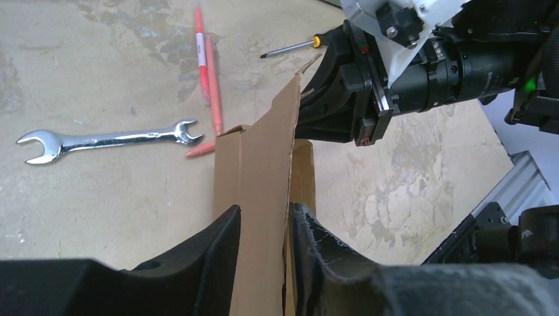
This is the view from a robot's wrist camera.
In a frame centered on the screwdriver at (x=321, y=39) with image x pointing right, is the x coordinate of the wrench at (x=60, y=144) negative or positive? Negative
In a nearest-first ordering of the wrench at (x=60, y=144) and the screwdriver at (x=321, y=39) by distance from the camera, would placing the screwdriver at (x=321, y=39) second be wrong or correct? Correct
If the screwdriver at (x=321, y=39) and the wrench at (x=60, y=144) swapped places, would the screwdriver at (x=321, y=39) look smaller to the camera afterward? No
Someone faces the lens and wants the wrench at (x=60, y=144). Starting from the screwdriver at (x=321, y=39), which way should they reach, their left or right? Right
